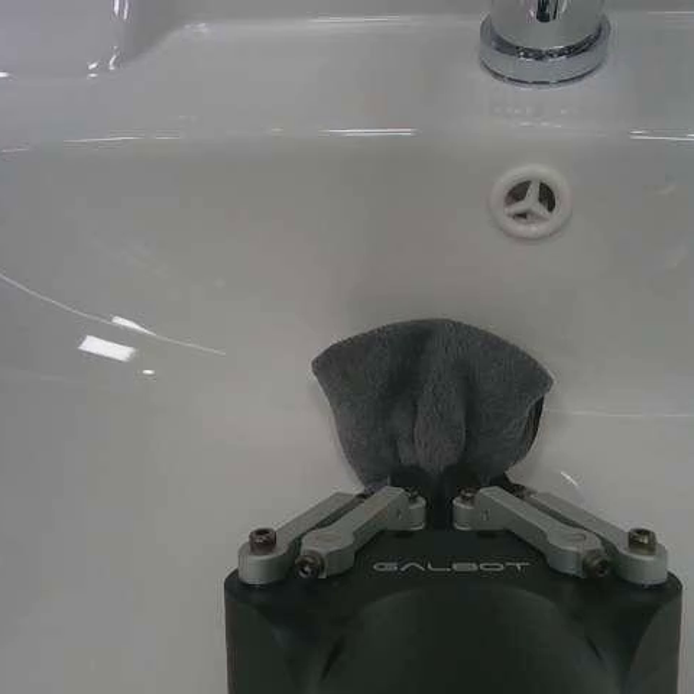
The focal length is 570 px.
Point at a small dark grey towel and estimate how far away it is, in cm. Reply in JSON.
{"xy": [431, 396], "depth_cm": 18.8}
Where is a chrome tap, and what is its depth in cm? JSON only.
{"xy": [537, 42], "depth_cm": 20.8}
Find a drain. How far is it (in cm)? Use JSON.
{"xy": [531, 198], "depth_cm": 20.3}
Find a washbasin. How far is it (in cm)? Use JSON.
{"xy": [206, 188], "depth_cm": 21.9}
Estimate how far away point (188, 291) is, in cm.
24.0
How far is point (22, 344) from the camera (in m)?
0.253
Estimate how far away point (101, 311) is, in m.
0.249
